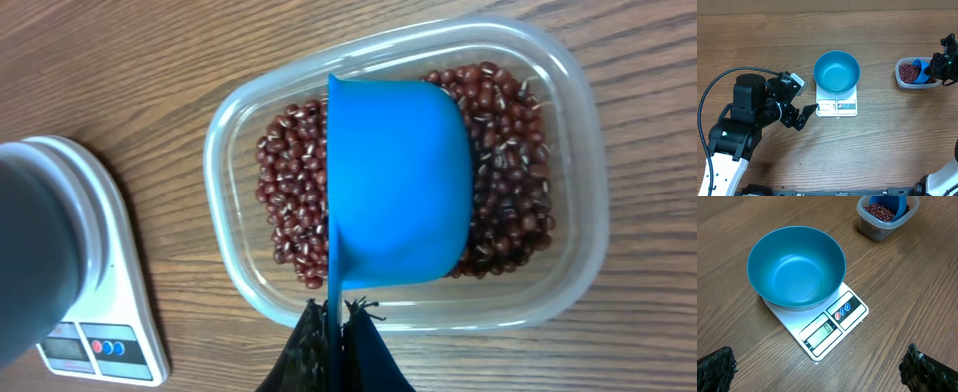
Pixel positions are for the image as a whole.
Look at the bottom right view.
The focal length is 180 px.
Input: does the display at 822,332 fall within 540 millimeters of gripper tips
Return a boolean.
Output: true
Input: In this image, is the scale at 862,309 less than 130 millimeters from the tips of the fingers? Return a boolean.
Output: false
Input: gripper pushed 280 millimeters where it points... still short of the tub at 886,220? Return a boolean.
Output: true
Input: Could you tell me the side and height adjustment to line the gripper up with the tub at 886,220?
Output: That's 162 millimeters right and 44 millimeters up.
